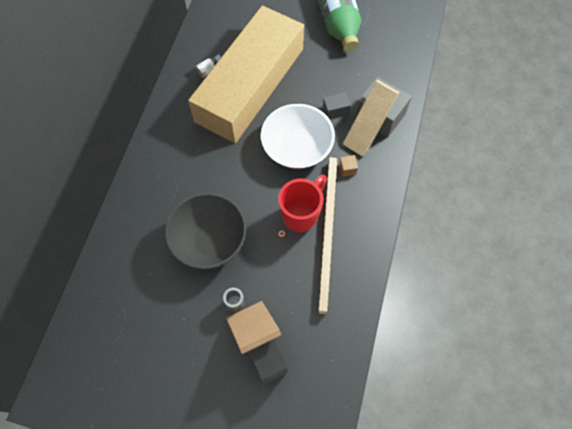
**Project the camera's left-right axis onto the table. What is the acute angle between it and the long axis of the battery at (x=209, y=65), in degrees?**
38

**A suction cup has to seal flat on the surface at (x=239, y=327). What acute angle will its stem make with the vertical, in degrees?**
48

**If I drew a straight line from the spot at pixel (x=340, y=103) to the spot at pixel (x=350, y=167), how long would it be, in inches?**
5.3

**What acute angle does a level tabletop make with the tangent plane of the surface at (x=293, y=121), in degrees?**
45

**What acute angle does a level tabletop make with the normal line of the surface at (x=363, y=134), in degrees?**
44

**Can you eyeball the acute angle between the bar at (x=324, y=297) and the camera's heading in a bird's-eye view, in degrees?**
6

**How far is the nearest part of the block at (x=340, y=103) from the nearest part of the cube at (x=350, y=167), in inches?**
3.9

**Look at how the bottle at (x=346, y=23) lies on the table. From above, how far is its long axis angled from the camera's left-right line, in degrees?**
78

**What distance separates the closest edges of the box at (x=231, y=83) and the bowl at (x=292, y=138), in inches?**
1.5

